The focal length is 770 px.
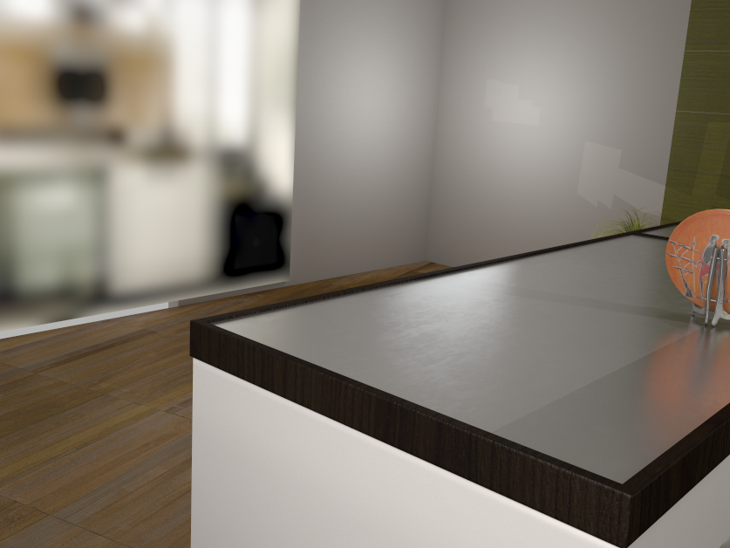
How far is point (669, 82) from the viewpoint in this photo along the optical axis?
545 centimetres

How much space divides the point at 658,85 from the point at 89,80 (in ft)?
12.6

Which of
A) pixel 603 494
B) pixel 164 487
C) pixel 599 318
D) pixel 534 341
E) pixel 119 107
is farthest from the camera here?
pixel 119 107

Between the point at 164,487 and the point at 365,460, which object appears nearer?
the point at 365,460

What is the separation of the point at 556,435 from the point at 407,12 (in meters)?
6.00

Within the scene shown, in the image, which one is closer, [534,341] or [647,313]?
[534,341]

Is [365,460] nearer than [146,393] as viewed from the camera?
Yes

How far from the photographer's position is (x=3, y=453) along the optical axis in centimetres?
309

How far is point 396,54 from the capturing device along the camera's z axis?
6333mm

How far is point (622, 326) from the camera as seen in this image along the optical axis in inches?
48.1

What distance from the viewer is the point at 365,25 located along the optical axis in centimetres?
601

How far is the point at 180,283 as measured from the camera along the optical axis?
5.19m

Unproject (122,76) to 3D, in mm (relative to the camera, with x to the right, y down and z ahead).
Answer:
(-1432, -1168, 4595)

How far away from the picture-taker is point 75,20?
4324 mm

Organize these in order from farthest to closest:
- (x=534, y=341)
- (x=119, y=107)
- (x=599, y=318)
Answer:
(x=119, y=107)
(x=599, y=318)
(x=534, y=341)

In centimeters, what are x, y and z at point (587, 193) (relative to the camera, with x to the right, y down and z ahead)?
(174, -63, 599)

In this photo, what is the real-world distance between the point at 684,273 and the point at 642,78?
4767 millimetres

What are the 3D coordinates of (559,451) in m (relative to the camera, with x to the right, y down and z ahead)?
(0.19, 0.18, 0.77)

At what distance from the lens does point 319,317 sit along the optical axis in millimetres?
1178

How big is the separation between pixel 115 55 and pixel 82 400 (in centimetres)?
207

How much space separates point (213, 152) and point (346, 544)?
4.49 meters

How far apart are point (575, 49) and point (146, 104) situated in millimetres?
3254

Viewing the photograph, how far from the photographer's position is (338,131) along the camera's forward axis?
19.8 ft
